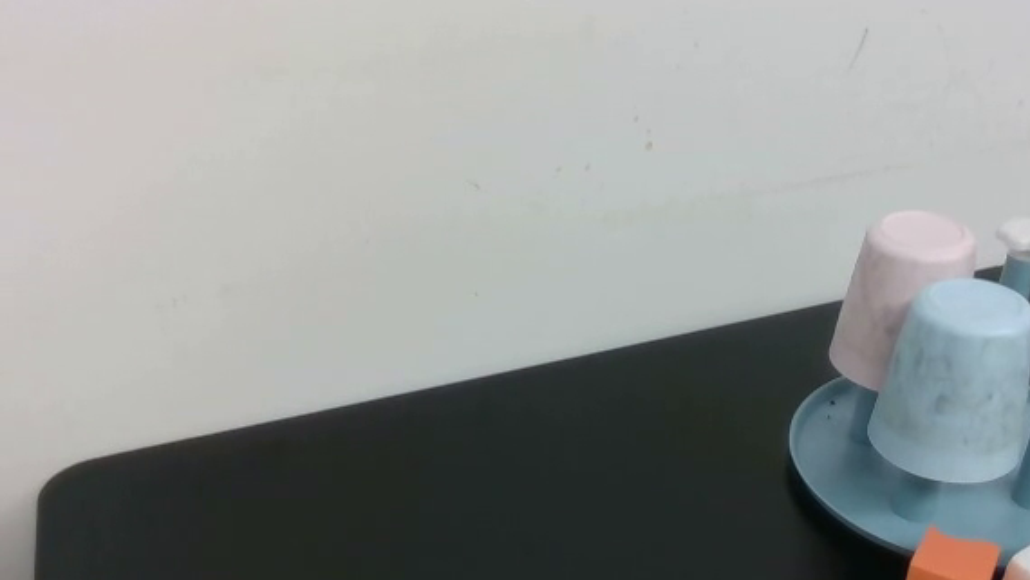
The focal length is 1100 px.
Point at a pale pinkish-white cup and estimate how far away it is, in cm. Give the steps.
Location: (917, 248)
Edges: (832, 361), (948, 218)
Apparent span = √((948 - 832)² + (361 - 218)²) = 184 px
Actual span ≈ 10.0 cm
Depth = focal length × actual span / apparent span = 1100 × 10.0 / 184 = 59.8 cm
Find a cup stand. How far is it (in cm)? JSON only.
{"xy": [844, 474], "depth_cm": 64.6}
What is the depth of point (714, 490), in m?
0.630
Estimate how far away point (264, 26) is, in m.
0.563
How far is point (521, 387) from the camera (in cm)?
71.0
